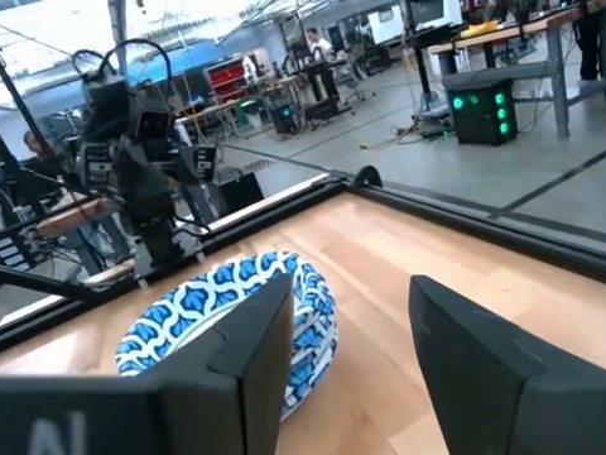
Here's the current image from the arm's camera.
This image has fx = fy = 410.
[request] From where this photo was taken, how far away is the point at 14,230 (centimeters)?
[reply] About 190.3 cm
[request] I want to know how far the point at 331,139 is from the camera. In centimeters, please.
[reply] About 509.1 cm
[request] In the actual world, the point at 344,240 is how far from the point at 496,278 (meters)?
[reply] About 0.245 m
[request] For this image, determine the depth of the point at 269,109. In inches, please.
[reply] About 215.5 in
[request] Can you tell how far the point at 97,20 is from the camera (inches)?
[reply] About 175.9 in
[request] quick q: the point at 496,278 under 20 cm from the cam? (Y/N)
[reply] N
